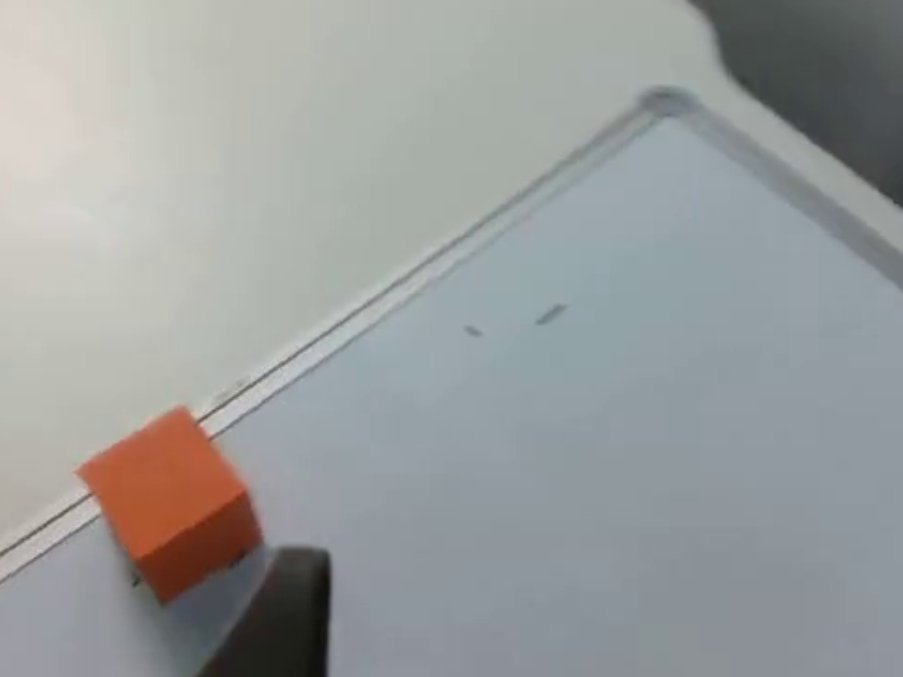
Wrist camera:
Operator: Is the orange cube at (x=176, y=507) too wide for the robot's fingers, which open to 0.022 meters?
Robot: yes
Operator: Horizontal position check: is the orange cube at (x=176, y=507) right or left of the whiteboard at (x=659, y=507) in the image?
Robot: left
